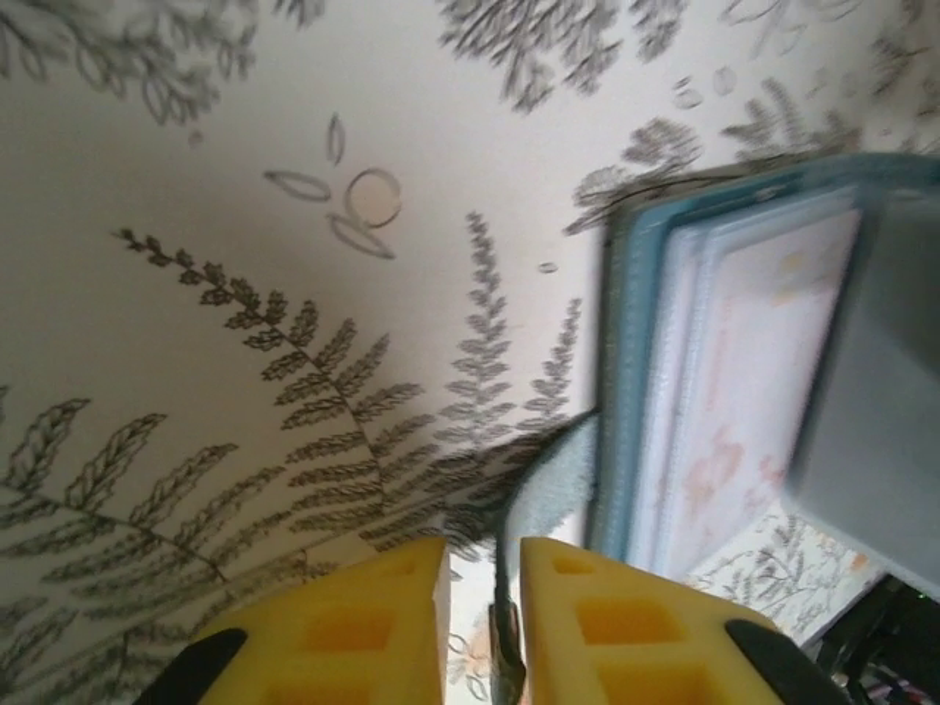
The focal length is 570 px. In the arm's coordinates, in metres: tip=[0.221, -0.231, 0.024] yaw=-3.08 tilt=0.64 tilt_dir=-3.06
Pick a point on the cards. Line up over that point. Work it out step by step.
Cards: at (749, 397)
Where the gripper would land: (444, 522)
Gap right in the picture ~ 0.074 m
Gap up in the picture ~ 0.005 m
Picture right, in the arm's axes = (cos(yaw), sin(yaw)) = (cos(-3.08), sin(-3.08)) = (-0.998, -0.062)
Picture up, in the arm's axes = (-sin(yaw), cos(yaw)) = (0.062, -0.998)
Move = gap right * picture right + gap up * picture up = 0.074 * (-0.998, -0.062) + 0.005 * (0.062, -0.998) = (-0.074, -0.010) m
New position = tip + move = (0.221, -0.231) + (-0.074, -0.010) = (0.147, -0.241) m
Distance to move = sqrt((-0.074)**2 + (-0.010)**2) = 0.075 m
Lined up already (within 0.02 m)? 0.075 >= 0.02, so no
